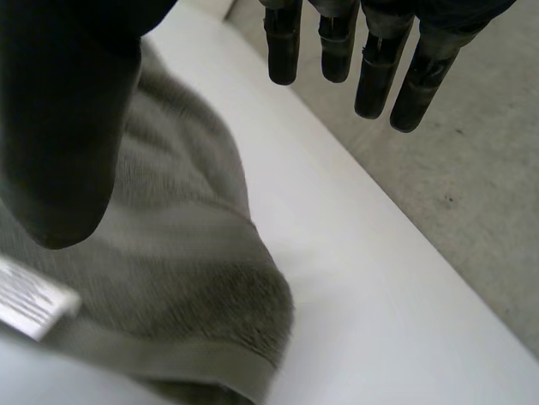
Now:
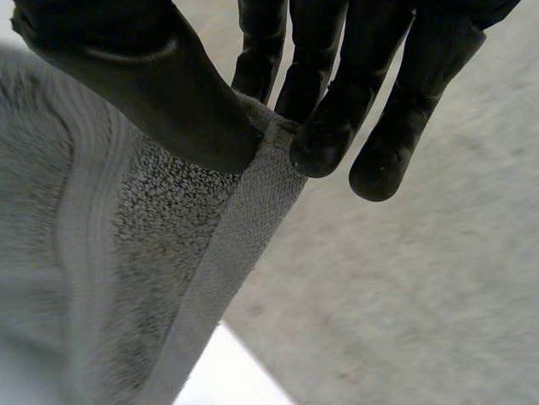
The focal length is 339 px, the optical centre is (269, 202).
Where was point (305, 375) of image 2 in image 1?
[509, 280]
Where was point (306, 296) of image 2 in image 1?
[523, 187]
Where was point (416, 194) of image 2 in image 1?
out of view
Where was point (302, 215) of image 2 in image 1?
[530, 84]
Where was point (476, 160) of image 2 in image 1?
out of view
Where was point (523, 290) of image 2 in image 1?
out of view
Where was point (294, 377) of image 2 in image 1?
[493, 281]
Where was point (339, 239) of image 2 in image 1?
out of view
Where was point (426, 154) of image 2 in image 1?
out of view
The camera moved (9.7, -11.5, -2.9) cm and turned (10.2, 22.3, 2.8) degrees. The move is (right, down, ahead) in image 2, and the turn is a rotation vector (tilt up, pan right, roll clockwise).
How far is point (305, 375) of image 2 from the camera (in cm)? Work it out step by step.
In image 1: (509, 280)
Lens distortion: small
Without the rotation = (509, 280) rotated by (-10.2, -22.3, -2.8) degrees = (358, 320)
Shift in y = 320 − 375 = -55 px
Pixels from centre = 320 − 202 = 118 px
Depth = (focal length × move down − pixels from centre × move ahead) ÷ shift = (339 × (-11.5) − 118 × (-2.9)) ÷ (-55) = (-3898.5 − (-342.2)) ÷ (-55) = -3556.3 ÷ (-55) = 64.7 cm
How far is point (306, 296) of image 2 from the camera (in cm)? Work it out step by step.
In image 1: (523, 187)
Lens distortion: small
Without the rotation = (523, 187) rotated by (-10.2, -22.3, -2.8) degrees = (358, 238)
Shift in y = 238 − 296 = -58 px
Pixels from centre = 238 − 202 = 36 px
Depth = (focal length × move down − pixels from centre × move ahead) ÷ shift = (339 × (-11.5) − 36 × (-2.9)) ÷ (-58) = (-3898.5 − (-104.4)) ÷ (-58) = -3794.1 ÷ (-58) = 65.4 cm
